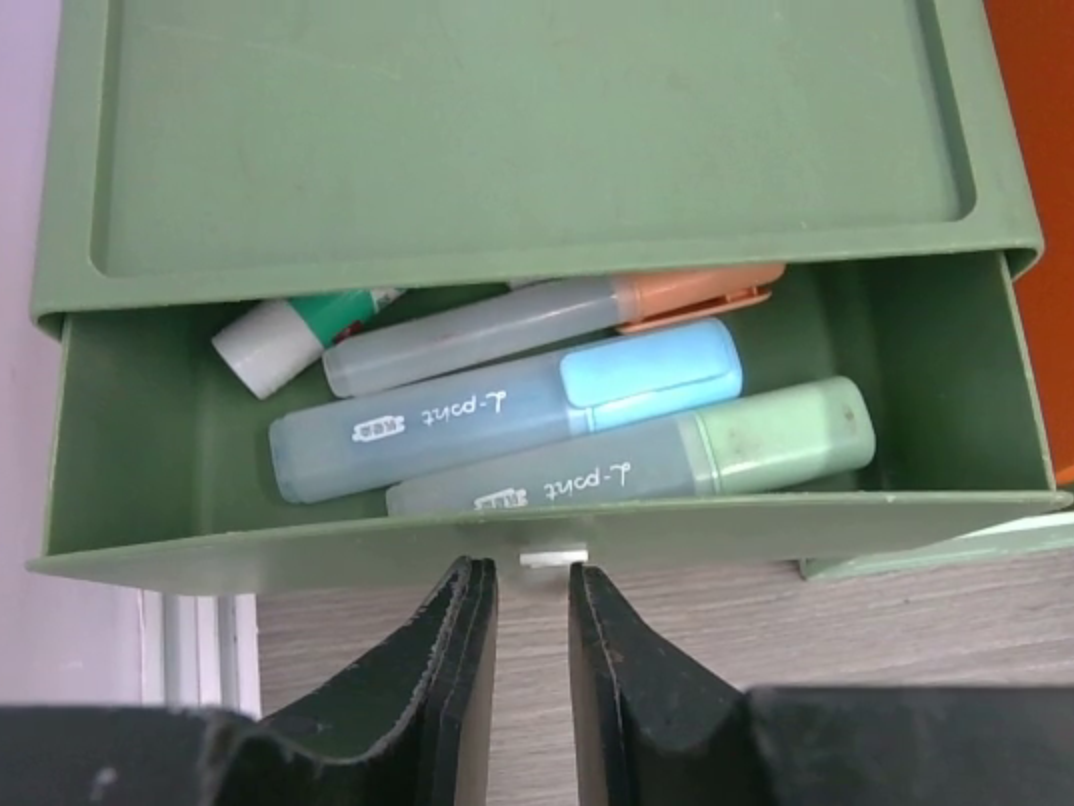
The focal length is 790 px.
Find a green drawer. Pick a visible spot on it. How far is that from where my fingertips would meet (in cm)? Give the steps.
Where the fingertips would meet: at (527, 580), depth ≈ 14.9 cm
Green drawer: at (253, 151), depth ≈ 14.9 cm
Ahead = object depth − fingertip depth = 14.9 − 14.9 = 0.0 cm
Right of the fingertips ≈ -5.2 cm
Down from the fingertips ≈ -8.2 cm
Straight-line distance = √(ahead² + right² + down²) = √(0.0² + (-5.2)² + (-8.2)²) = 9.7 cm
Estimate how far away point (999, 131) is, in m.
0.145
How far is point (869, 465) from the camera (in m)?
0.195
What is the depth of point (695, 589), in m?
0.346
